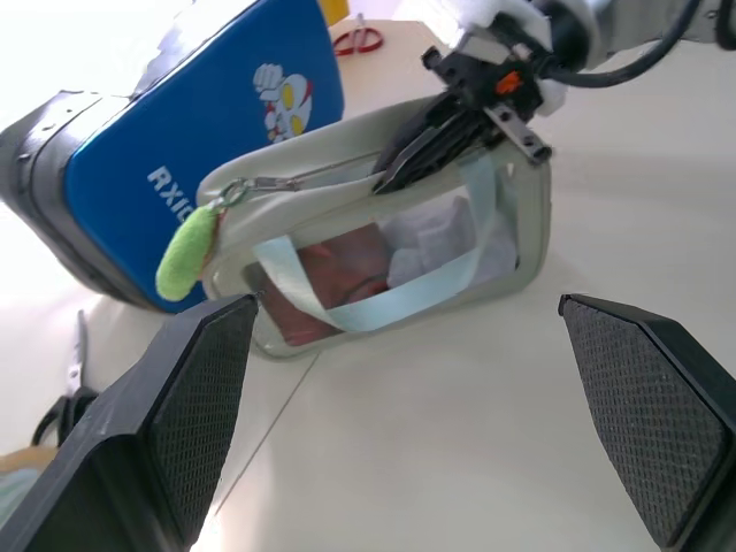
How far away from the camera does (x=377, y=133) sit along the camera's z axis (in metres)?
0.272

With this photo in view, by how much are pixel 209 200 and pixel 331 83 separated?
268mm

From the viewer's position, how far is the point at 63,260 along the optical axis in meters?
0.369

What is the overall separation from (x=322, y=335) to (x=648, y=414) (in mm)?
287

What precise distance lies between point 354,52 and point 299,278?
531 mm

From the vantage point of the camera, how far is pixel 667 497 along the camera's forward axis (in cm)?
6.7

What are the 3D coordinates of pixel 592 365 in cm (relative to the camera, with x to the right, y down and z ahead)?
(4.5, 1.8, 9.1)

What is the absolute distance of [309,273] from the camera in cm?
29.1

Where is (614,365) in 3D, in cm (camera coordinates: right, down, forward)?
(4.5, 1.6, 8.2)

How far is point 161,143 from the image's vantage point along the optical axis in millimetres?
325

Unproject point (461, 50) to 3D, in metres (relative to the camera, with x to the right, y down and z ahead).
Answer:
(0.049, -0.119, 0.235)

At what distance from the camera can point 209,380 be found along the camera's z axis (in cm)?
7.4

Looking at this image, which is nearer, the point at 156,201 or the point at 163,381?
the point at 163,381

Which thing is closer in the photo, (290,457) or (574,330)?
(574,330)

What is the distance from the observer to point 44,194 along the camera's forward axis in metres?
0.299

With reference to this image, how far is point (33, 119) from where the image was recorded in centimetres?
34.3

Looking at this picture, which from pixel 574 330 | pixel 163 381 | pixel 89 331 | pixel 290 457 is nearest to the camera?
pixel 163 381

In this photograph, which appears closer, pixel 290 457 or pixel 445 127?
pixel 445 127

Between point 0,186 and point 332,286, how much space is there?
252 millimetres

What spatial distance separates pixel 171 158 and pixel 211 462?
12.29 inches

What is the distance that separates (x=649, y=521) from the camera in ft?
0.234

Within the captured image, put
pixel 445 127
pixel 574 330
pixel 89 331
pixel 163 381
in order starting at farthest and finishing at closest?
pixel 89 331 → pixel 445 127 → pixel 574 330 → pixel 163 381
